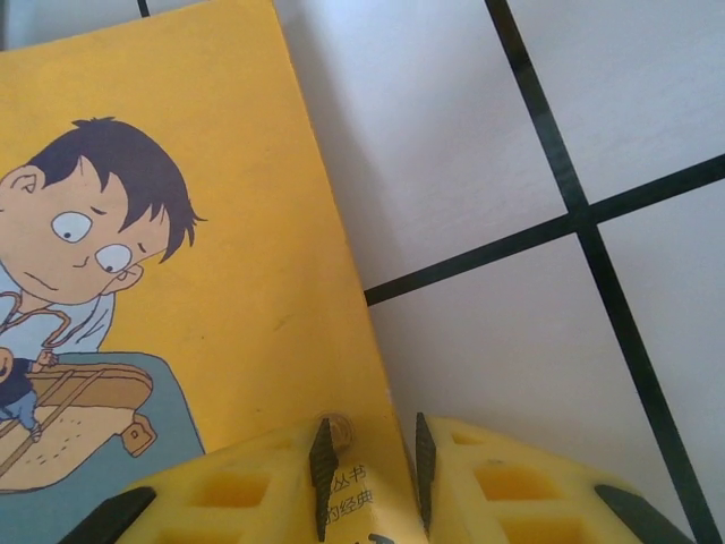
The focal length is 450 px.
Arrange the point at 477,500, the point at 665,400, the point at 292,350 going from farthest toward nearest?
the point at 292,350
the point at 665,400
the point at 477,500

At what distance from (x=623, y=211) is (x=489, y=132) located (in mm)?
31

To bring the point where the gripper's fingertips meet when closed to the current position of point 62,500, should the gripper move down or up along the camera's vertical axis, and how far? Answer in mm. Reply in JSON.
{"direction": "down", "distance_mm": 25}

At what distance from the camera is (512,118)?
93 millimetres

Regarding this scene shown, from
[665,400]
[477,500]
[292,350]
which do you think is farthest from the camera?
[292,350]

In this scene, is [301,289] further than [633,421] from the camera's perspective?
Yes

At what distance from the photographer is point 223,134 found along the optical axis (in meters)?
0.112

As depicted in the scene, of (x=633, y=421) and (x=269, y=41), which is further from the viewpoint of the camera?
(x=269, y=41)

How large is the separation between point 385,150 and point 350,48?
0.028m

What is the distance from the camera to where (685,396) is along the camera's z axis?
8.0 cm

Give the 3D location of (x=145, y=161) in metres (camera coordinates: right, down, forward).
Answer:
(-0.057, -0.030, 0.118)

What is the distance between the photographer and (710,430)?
0.078 meters

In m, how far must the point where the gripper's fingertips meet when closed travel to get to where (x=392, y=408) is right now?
0.010

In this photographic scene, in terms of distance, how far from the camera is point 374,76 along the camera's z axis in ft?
0.357

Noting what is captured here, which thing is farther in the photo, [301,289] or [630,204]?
[301,289]

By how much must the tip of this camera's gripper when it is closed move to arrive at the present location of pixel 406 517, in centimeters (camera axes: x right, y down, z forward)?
(0.8, 1.8, 0.5)

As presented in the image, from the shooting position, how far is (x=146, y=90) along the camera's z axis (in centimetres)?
11.7

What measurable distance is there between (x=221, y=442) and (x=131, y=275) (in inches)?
1.94

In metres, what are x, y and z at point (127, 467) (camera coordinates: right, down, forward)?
(-0.061, 0.049, 0.115)

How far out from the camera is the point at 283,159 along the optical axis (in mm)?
109

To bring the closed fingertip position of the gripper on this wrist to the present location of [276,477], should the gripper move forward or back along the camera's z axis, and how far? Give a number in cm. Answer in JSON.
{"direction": "back", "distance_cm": 2.7}

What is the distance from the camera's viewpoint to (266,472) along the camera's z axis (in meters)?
0.069

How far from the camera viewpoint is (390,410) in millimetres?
99

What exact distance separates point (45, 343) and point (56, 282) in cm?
1.7

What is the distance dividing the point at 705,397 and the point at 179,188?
0.122 metres

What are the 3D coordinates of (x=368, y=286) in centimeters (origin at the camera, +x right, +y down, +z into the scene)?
(0.2, 0.2, 11.2)
